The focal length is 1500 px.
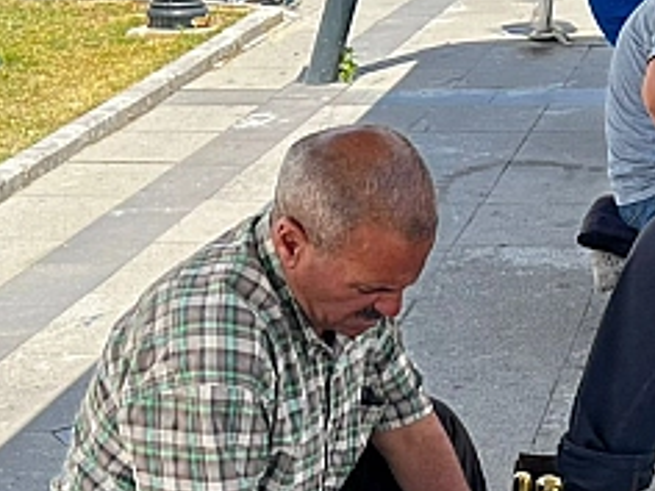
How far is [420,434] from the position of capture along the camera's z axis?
251 cm

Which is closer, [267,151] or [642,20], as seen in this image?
[642,20]

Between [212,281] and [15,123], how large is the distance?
6.01 m

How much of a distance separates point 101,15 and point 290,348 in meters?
9.44

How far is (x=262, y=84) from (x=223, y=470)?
692 centimetres

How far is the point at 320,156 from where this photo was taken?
208 cm

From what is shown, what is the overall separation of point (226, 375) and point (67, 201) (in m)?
4.76

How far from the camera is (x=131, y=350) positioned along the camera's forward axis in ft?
6.99

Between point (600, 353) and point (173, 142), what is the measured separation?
5.64m

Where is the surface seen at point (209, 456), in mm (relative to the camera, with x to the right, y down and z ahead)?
(-158, 286, 2046)

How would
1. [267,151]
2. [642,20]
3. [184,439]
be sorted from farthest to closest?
[267,151] > [642,20] > [184,439]

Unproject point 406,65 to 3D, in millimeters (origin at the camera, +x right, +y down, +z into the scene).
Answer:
(485, -1091, 9123)

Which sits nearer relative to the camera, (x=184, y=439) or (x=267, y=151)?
(x=184, y=439)

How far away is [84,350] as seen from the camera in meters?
4.89

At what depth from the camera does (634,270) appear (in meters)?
2.13

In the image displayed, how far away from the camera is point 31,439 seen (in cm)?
427

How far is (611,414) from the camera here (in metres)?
2.13

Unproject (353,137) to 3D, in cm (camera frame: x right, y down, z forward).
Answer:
(4, -15, 210)

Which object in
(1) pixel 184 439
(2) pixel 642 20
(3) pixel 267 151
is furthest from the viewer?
(3) pixel 267 151

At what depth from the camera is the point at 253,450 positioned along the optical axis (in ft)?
6.87

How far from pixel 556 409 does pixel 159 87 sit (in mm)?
4899

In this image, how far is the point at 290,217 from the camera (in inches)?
82.5
